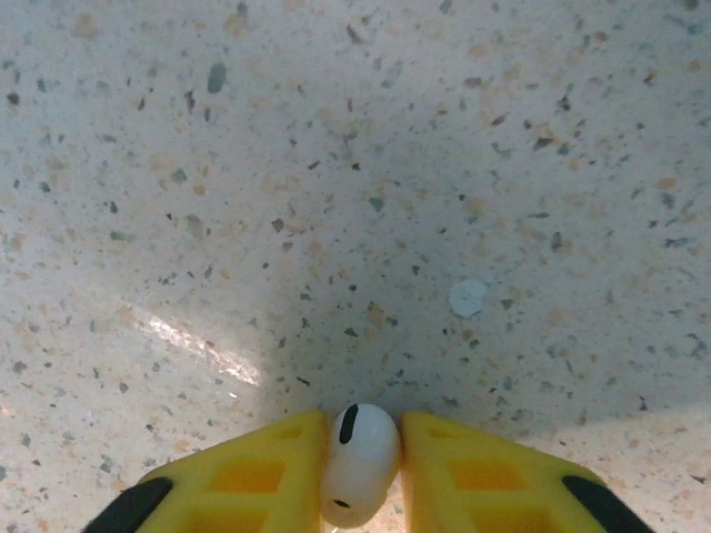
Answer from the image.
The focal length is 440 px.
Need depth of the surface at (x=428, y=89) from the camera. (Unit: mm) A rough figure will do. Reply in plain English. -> It's about 79 millimeters away.
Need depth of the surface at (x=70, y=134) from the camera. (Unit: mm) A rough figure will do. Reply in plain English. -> It's about 85 millimeters away.
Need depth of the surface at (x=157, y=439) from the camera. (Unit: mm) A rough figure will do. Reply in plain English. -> It's about 98 millimeters away.
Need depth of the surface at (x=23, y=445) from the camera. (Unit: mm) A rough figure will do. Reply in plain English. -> It's about 101 millimeters away.
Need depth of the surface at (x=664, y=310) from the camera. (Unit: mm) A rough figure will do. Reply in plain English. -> It's about 84 millimeters away.
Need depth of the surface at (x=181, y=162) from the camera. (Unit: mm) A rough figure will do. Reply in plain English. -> It's about 85 millimeters away.
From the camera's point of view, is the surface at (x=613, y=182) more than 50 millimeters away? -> Yes.
